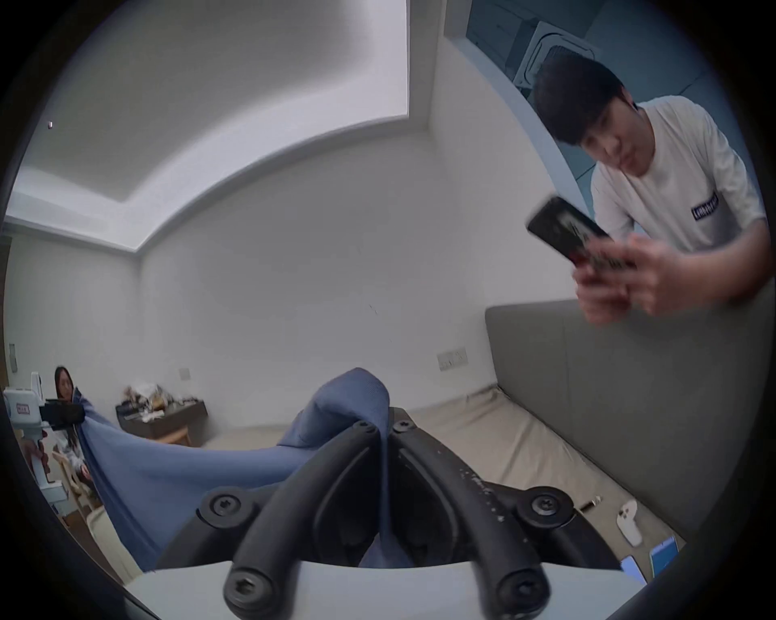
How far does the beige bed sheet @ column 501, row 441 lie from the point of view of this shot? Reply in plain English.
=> About 74.5 cm.
